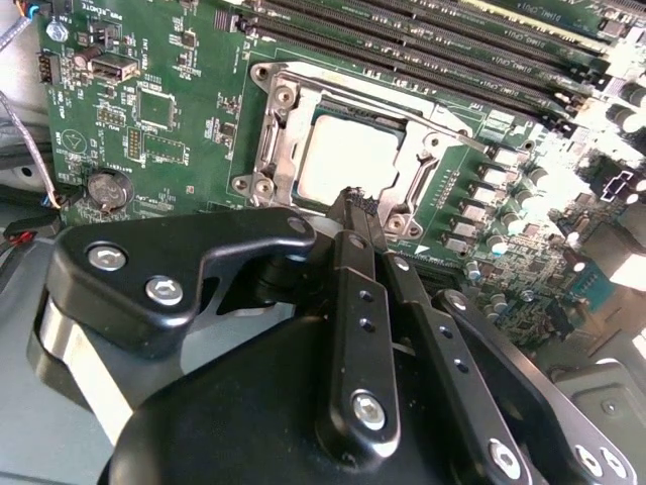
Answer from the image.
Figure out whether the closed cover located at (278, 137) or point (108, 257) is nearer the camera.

point (108, 257)

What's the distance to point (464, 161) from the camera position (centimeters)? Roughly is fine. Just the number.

19

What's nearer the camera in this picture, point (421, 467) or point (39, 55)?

point (421, 467)

